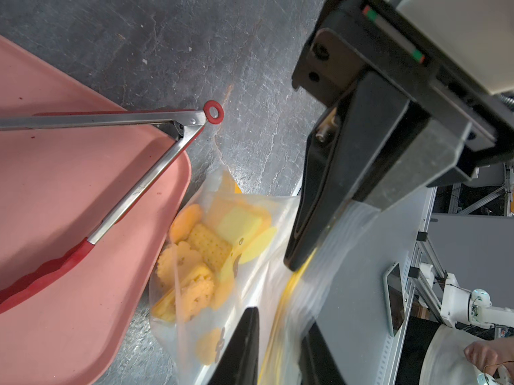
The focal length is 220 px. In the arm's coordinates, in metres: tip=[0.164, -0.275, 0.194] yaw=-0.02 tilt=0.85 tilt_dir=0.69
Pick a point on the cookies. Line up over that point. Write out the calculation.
Cookies: pixel (189, 264)
Where the gripper would land: (276, 320)
Gap right in the image ≈ 0.010 m (as if seen from straight overhead; perspective puts the point's pixel left of the landing spot)
Gap up in the image ≈ -0.003 m
Image right, in the arm's axes = (cos(yaw), sin(yaw)) = (cos(-0.02), sin(-0.02)) = (1.000, -0.020)
Image up, in the arm's axes = (-sin(yaw), cos(yaw)) = (0.020, 1.000)
Move = gap right × image right + gap up × image up = 0.010 × (1.000, -0.020) + (-0.003) × (0.020, 1.000) = (0.010, -0.003) m
New position = tip + move = (0.164, -0.275) + (0.010, -0.003) = (0.174, -0.278) m
Distance to move = √(0.010² + (-0.003)²) = 0.010 m
Lined up before moving (within 0.02 m)? 0.010 < 0.02, so yes
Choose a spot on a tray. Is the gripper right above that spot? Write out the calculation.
Tray: pixel (39, 208)
Where the gripper would land: (276, 320)
Gap right in the image ≈ -0.089 m
Gap up in the image ≈ 0.045 m
Image right, in the arm's axes = (cos(yaw), sin(yaw)) = (cos(-0.02), sin(-0.02)) = (1.000, -0.020)
Image up, in the arm's axes = (-sin(yaw), cos(yaw)) = (0.020, 1.000)
Move = gap right × image right + gap up × image up = -0.089 × (1.000, -0.020) + 0.045 × (0.020, 1.000) = (-0.088, 0.047) m
New position = tip + move = (0.164, -0.275) + (-0.088, 0.047) = (0.076, -0.228) m
Distance to move = √((-0.088)² + 0.047²) = 0.100 m
Lined up (within 0.02 m)? 0.100 ≥ 0.02, so no
